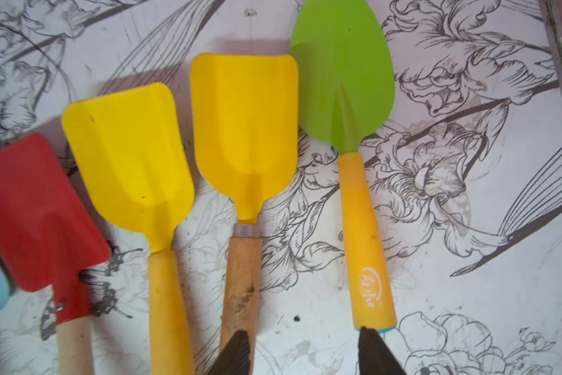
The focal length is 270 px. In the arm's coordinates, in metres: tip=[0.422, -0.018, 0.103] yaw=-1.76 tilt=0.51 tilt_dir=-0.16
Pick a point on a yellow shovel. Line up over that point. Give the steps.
Yellow shovel: pixel (243, 126)
Spot straight below the gripper: (308, 277)
Error right in the image ≈ -0.044 m
Error up in the image ≈ 0.097 m
Image right, in the arm's axes = (cos(yaw), sin(yaw)) = (cos(-1.76), sin(-1.76)) = (-0.188, -0.982)
Image up, in the arm's axes = (-sin(yaw), cos(yaw)) = (0.982, -0.188)
Move = error right * image right + error up * image up = -0.044 * (-0.188, -0.982) + 0.097 * (0.982, -0.188) = (0.104, 0.025) m
New position = tip + move = (0.422, -0.018) + (0.104, 0.025) = (0.526, 0.007) m
Length of the move = sqrt(0.104^2 + 0.025^2) = 0.107 m
Already lined up (within 0.02 m)? 0.107 >= 0.02, so no
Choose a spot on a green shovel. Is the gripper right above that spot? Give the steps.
Green shovel: pixel (342, 60)
Spot straight below the gripper: (308, 277)
Error right in the image ≈ 0.023 m
Error up in the image ≈ 0.138 m
Image right, in the arm's axes = (cos(yaw), sin(yaw)) = (cos(-1.76), sin(-1.76)) = (-0.188, -0.982)
Image up, in the arm's axes = (-sin(yaw), cos(yaw)) = (0.982, -0.188)
Move = error right * image right + error up * image up = 0.023 * (-0.188, -0.982) + 0.138 * (0.982, -0.188) = (0.131, -0.049) m
New position = tip + move = (0.422, -0.018) + (0.131, -0.049) = (0.553, -0.067) m
Length of the move = sqrt(0.131^2 + (-0.049)^2) = 0.140 m
Lined up (within 0.02 m)? 0.140 >= 0.02, so no
